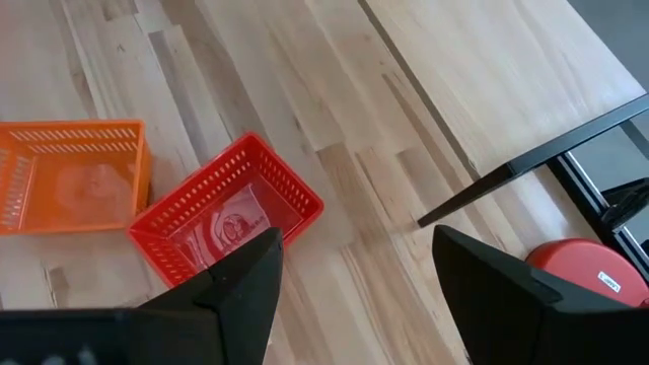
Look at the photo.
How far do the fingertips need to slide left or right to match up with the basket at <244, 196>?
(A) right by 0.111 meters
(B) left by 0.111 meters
(B)

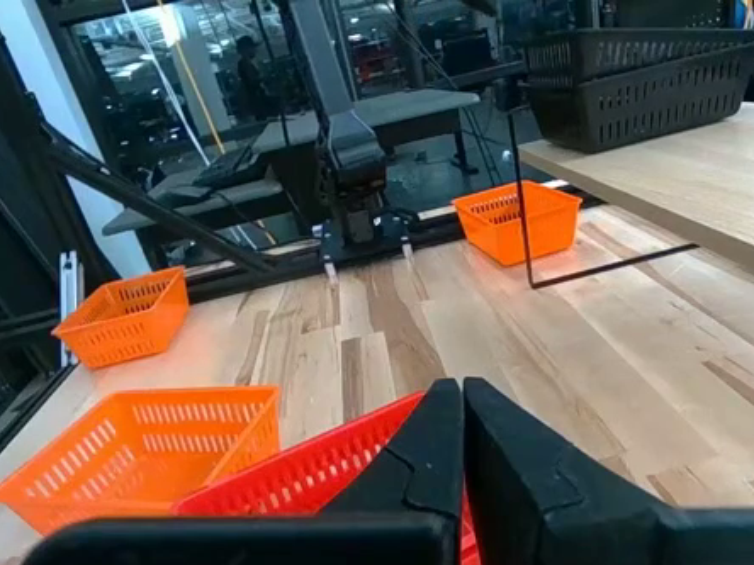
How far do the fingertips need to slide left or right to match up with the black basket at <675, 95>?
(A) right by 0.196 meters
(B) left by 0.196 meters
(A)

